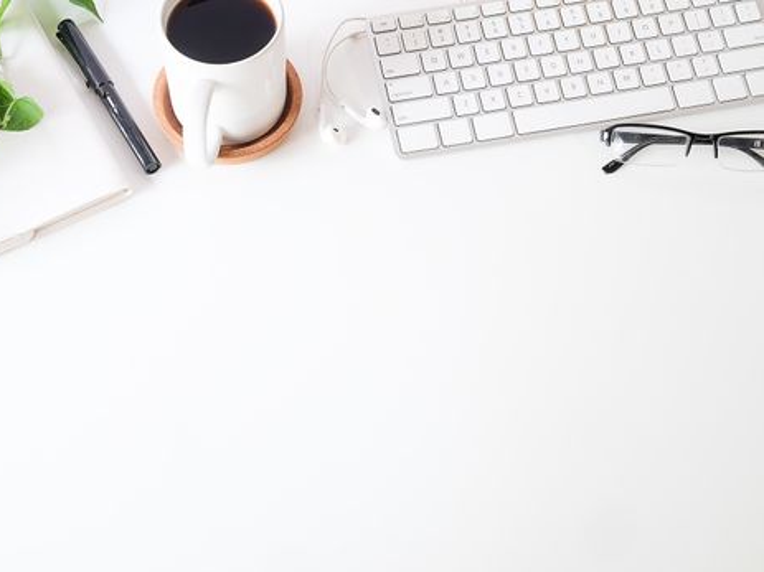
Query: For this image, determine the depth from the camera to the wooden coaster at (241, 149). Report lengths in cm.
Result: 75.2 cm.
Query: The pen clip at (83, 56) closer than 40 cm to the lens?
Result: No.
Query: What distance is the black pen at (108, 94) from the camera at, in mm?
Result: 760 mm.
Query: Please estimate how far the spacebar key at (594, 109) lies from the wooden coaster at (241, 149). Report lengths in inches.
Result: 8.3 in.
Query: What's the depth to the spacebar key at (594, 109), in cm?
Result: 77.9 cm.
